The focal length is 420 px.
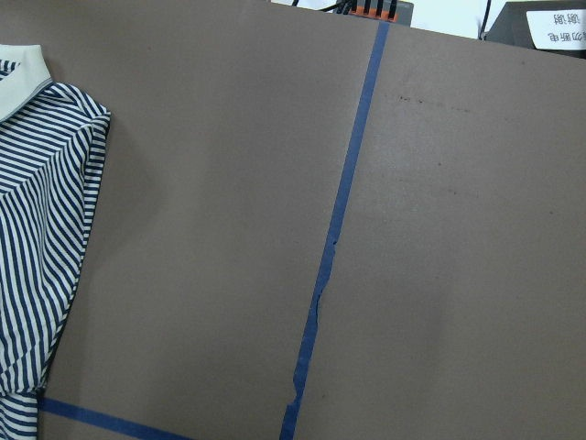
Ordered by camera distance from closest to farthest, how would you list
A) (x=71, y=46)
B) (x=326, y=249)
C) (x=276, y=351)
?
(x=276, y=351) < (x=326, y=249) < (x=71, y=46)

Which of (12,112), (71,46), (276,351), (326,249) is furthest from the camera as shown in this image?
(71,46)

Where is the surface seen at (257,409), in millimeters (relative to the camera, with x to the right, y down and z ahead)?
(-28, 145, 322)

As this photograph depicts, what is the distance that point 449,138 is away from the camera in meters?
0.38

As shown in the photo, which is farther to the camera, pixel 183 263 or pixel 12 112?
pixel 12 112

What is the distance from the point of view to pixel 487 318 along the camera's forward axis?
33.6 cm

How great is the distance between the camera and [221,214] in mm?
365

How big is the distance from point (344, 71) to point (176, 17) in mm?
176

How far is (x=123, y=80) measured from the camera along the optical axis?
404 millimetres

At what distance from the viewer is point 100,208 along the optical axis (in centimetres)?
37.2

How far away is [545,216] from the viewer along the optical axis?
0.36 metres

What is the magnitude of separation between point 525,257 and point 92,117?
399 mm

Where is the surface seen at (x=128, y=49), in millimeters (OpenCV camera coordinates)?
(-161, -164, 412)

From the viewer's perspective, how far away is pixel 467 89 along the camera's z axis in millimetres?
390

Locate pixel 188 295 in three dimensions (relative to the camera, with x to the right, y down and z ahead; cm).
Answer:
(-8.7, 6.3, 34.7)

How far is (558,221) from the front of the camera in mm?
356

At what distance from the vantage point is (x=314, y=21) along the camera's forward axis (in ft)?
1.36

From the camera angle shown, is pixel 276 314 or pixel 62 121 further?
pixel 62 121

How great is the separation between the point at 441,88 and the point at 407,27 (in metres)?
0.07

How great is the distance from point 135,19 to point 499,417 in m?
0.48

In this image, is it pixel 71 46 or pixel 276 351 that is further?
pixel 71 46

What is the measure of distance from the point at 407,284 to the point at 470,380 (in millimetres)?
85

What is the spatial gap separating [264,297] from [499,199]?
216 mm
